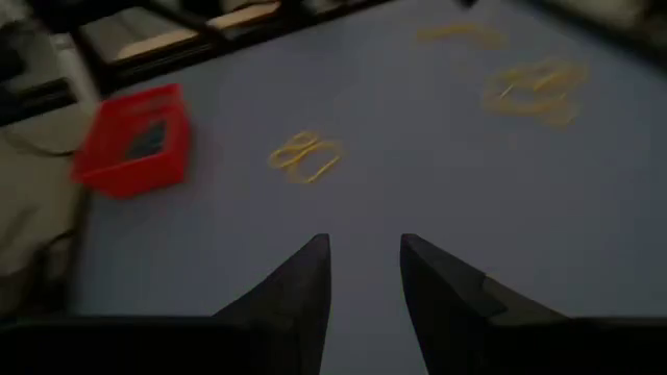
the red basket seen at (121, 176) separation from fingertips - 37 cm.
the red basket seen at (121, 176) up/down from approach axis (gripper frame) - Down: 6 cm.
